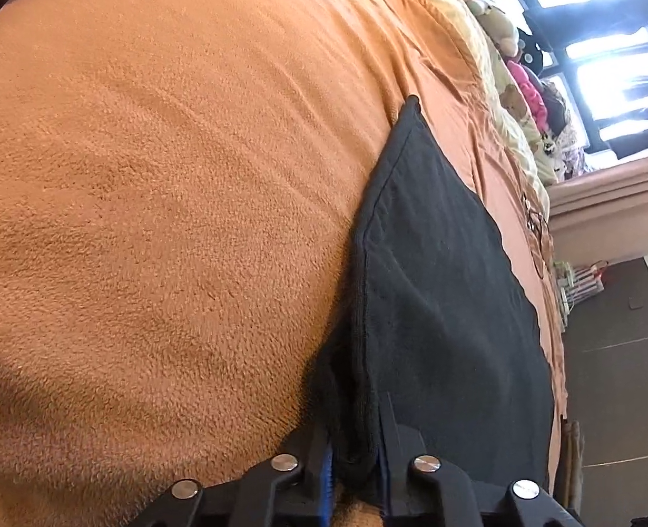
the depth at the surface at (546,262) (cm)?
97.7 centimeters
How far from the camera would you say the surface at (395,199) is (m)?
0.224 meters
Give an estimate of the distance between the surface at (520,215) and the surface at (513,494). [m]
0.891 meters
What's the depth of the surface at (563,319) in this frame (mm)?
1537 millimeters
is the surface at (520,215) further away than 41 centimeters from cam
Yes
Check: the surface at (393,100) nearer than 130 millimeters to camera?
No
